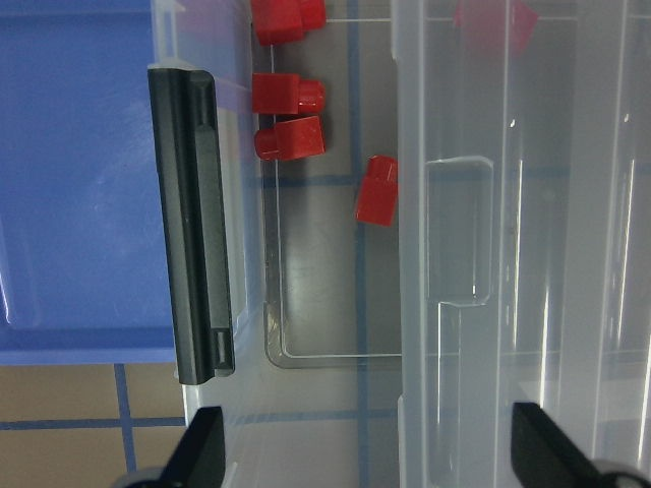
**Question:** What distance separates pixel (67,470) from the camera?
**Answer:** 0.484 m

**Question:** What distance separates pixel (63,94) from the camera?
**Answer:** 0.409 m

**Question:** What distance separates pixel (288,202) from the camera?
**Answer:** 0.429 m

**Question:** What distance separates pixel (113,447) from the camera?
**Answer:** 0.478 m

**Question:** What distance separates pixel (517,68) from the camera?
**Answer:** 0.406 m

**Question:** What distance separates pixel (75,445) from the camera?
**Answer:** 0.478 m

